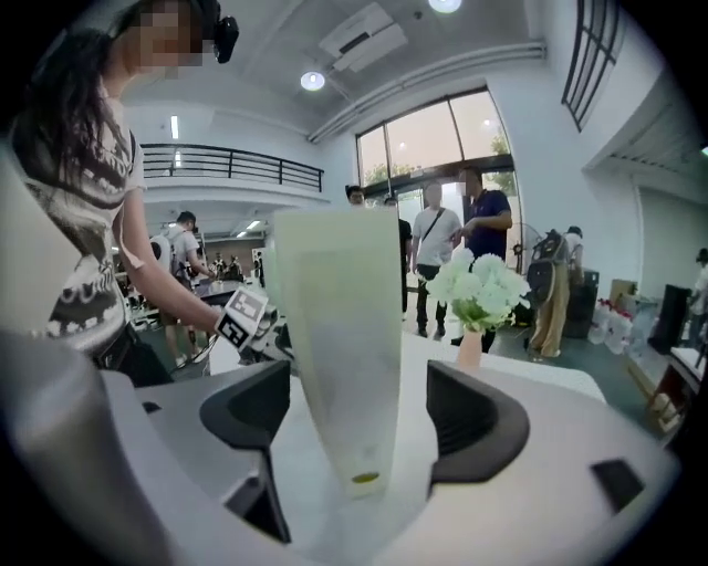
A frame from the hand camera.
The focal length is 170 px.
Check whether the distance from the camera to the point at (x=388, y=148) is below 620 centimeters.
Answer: yes
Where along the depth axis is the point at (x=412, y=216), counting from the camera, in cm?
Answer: 339.5 centimeters
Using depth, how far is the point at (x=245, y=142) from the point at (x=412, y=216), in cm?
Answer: 443.6 centimeters
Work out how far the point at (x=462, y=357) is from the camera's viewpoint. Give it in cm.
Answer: 31.4 centimeters
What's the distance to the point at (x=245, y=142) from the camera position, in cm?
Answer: 295.1 centimeters
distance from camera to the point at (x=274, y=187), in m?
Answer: 3.397 meters
